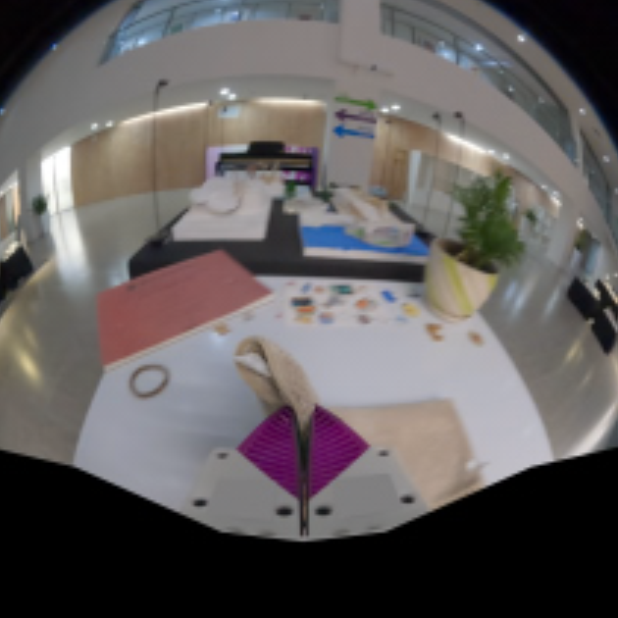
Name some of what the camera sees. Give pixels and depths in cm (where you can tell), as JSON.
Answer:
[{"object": "potted plant", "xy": [481, 245], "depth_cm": 43.0}, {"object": "small ring", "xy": [151, 378]}, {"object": "beige towel", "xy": [410, 439], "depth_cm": 28.5}, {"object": "reddish-brown mat", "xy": [175, 304], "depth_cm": 48.0}, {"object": "white table", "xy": [151, 428], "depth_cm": 27.7}]

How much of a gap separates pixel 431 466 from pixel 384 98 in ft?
17.002

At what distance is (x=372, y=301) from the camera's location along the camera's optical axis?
0.566 meters

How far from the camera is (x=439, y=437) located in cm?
28.5

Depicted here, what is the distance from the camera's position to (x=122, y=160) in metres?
3.962

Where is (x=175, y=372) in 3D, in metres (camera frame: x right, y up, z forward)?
(-0.213, -0.101, 0.363)

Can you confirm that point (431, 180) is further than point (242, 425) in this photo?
Yes

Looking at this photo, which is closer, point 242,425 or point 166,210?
point 242,425

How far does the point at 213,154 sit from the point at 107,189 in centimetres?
293.4

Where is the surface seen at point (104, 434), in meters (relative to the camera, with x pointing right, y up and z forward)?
(-0.295, -0.182, 0.244)

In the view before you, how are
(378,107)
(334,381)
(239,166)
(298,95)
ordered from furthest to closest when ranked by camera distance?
(298,95) → (239,166) → (378,107) → (334,381)

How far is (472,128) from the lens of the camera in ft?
12.518

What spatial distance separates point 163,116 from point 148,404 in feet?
20.301

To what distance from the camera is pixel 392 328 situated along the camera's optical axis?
0.502 meters

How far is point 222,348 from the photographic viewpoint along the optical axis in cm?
41.7

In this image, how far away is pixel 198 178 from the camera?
472.8cm

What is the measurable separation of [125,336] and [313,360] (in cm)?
35.3

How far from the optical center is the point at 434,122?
12.865 ft
